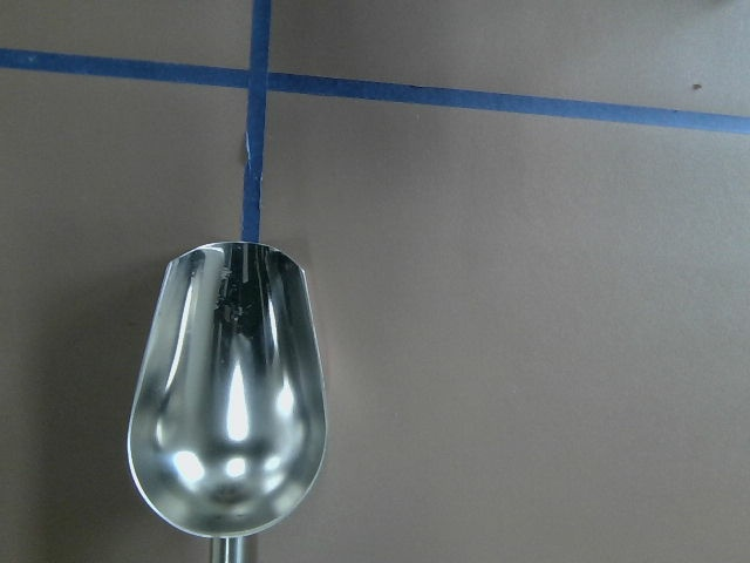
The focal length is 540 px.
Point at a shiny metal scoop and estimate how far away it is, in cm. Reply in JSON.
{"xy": [227, 431], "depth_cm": 28.1}
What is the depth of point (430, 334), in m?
0.319
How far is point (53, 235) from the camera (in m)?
0.293
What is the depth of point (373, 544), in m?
0.323
